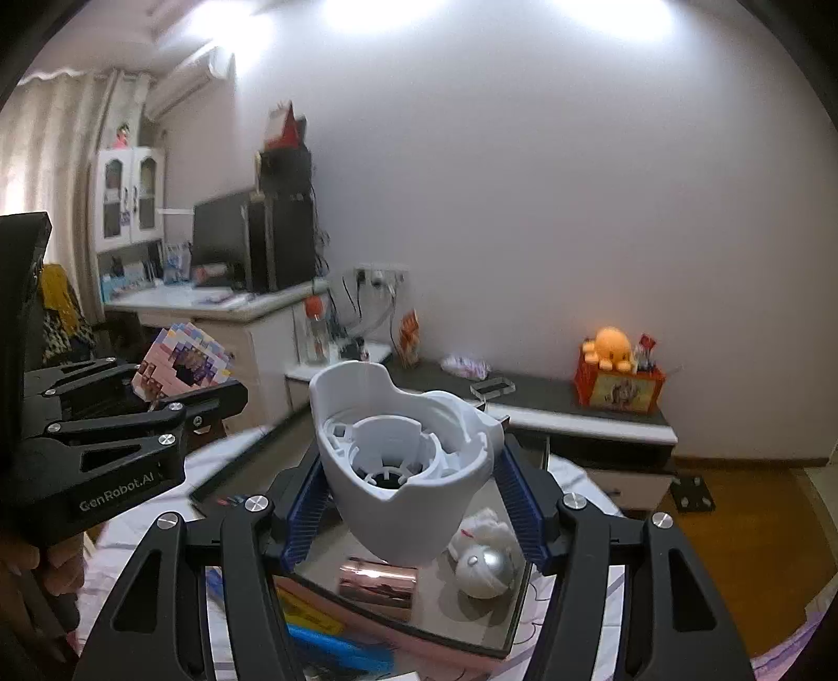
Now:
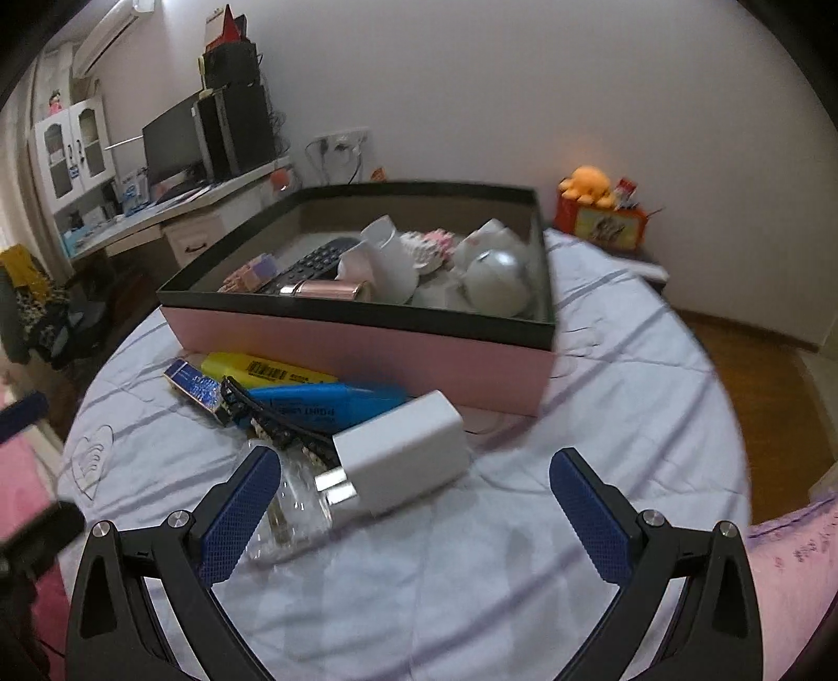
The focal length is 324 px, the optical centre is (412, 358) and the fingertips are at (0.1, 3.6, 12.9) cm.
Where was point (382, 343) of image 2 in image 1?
[381, 630]
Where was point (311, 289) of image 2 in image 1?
[345, 575]
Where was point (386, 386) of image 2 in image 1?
[379, 647]
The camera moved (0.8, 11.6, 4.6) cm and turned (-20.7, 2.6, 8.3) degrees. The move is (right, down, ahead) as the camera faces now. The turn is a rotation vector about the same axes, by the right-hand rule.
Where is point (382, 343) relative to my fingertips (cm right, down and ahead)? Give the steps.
In image 1: (381, 630)
Lens distortion: too large to triangulate
Estimated depth ≈ 15.4 cm
Right of the camera = (x - centre x) × depth / focal length = (382 - 412) × 15.4 / 324 = -1.4 cm
Down from the camera = (y - centre y) × depth / focal length = (343 - 358) × 15.4 / 324 = -0.7 cm
Offset = (right, down, depth) - fingertips = (-1.4, -0.7, 15.4) - (0.1, 3.6, 12.9) = (-1.5, -4.3, 2.5) cm
Would the fingertips close on that exact spot? no
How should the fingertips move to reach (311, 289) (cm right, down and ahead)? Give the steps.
In image 1: (345, 575)
Lens distortion: too large to triangulate
Estimated depth ≈ 17.7 cm
Right of the camera ≈ -5.8 cm
Down from the camera ≈ -4.0 cm
Offset = (right, down, depth) - fingertips = (-5.8, -4.0, 17.7) - (0.1, 3.6, 12.9) = (-5.9, -7.6, 4.8) cm
Would the fingertips close on that exact spot? no
